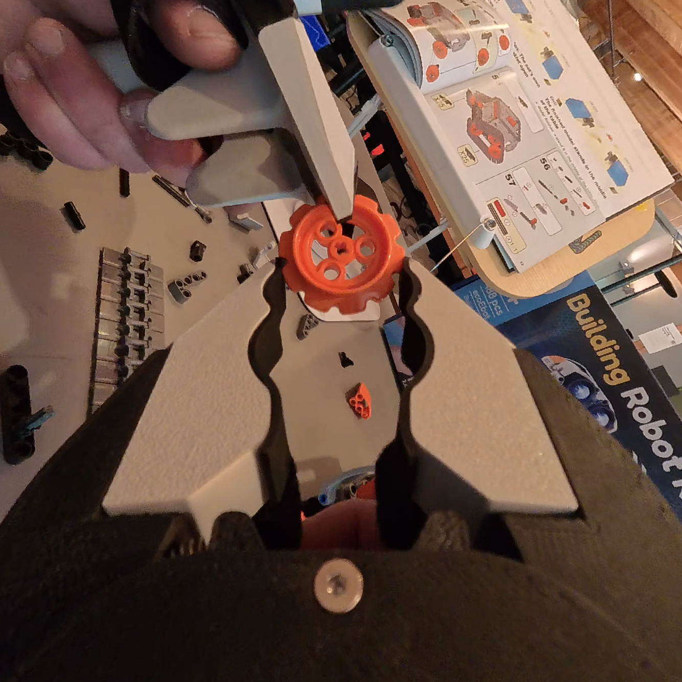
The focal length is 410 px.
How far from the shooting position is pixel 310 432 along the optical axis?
32.5 cm

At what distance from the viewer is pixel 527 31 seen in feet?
1.329

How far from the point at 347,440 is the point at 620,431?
0.762 feet

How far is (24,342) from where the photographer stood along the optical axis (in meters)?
0.189

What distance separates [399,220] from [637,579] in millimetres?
2780

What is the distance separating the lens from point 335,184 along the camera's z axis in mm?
119

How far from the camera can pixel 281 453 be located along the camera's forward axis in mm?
79

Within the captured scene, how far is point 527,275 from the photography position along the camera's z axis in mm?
370

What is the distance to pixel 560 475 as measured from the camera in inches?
2.70

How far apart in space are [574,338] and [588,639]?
39.5 centimetres

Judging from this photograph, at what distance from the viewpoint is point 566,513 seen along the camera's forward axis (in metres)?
0.064

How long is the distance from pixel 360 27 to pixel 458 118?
13.0 centimetres

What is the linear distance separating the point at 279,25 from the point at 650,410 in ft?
1.289

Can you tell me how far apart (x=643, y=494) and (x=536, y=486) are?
0.054 feet

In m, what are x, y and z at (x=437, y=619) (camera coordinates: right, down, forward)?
(0.011, 0.031, 0.050)

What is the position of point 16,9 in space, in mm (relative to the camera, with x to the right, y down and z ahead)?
(-129, -132, 151)

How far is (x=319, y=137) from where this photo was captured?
4.64 inches

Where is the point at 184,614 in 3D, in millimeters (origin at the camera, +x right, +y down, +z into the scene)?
(-18, 31, 50)
